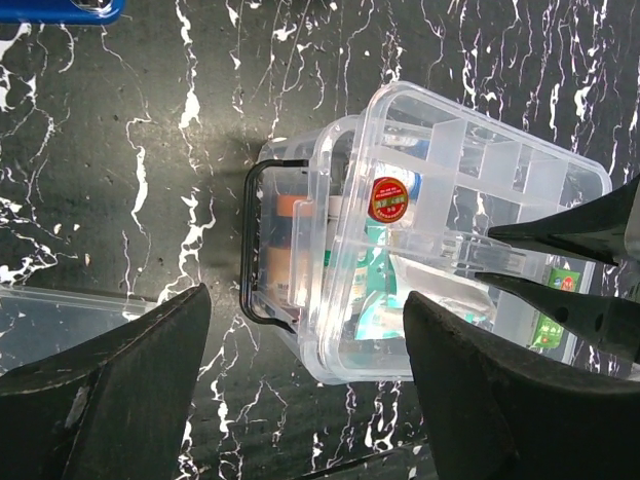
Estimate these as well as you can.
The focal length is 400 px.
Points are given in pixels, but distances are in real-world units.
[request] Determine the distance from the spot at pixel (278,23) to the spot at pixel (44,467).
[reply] 13.3 inches
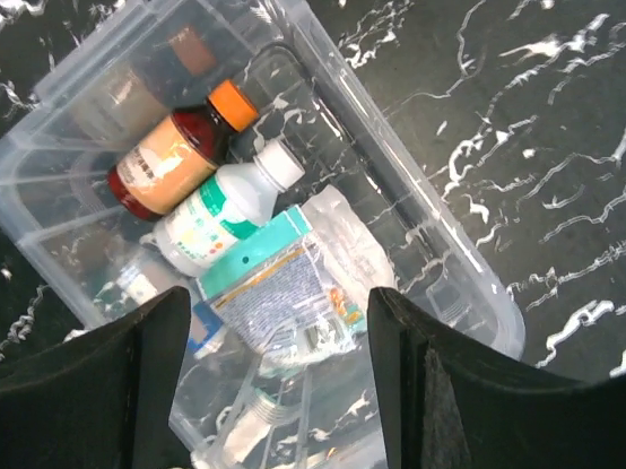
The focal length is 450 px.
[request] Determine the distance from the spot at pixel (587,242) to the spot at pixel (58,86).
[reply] 12.8 inches
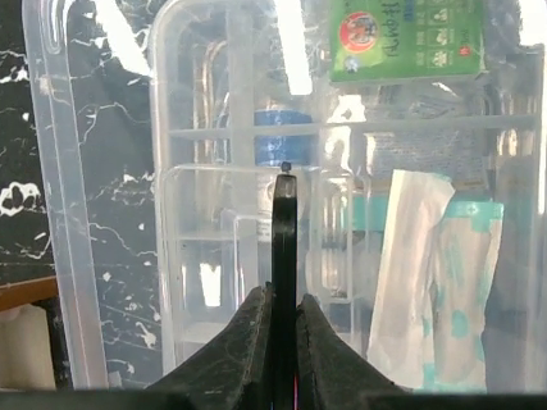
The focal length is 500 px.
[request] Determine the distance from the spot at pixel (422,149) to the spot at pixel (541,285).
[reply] 2.7 inches
